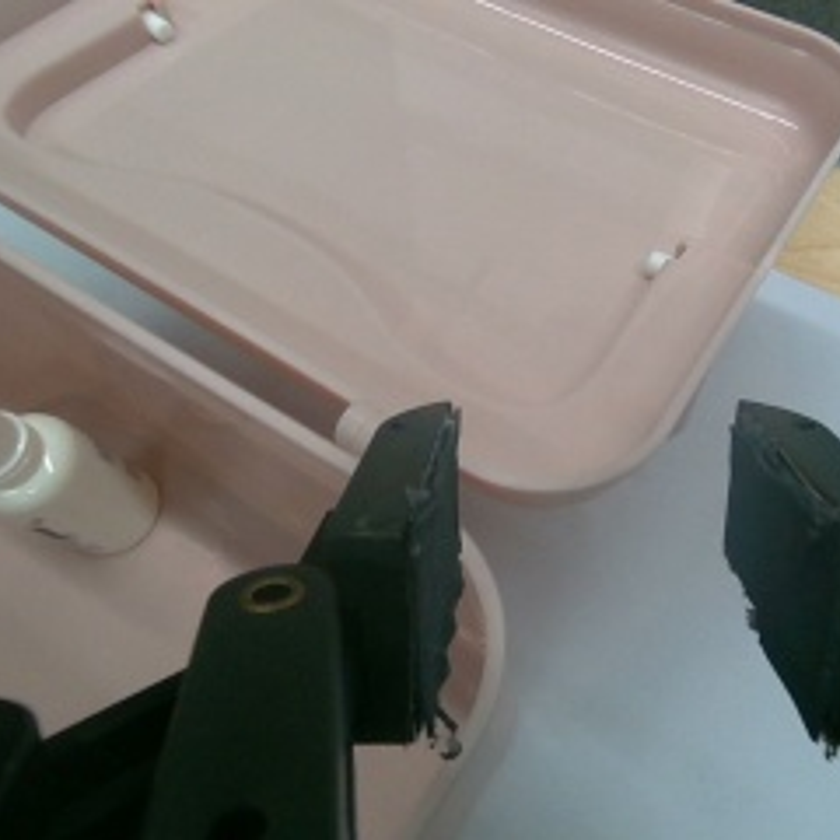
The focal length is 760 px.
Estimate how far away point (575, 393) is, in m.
0.157
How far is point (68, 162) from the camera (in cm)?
19.1
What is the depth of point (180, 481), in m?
0.258
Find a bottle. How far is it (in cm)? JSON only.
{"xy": [54, 474], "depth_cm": 20.7}
